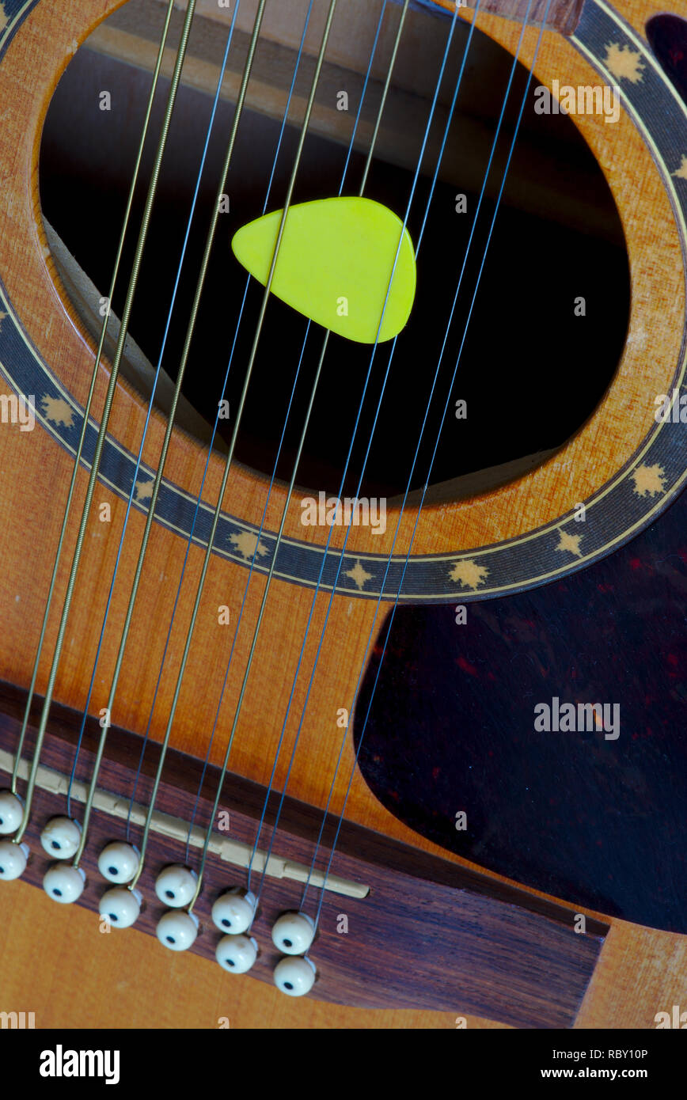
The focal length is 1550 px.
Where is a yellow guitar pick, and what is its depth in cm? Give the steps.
Pixel: (337, 264)
Edges: (242, 227), (414, 297)
Size in pixels = sqrt((414 - 242)^2 + (297 - 227)^2) = 186 px
True size: about 3.0 cm
Distance = focal length * true size / size in pixels = 1550 * 3.0 / 186 = 25.0 cm
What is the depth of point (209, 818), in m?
0.273
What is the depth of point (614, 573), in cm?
25.5
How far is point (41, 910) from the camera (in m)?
0.302
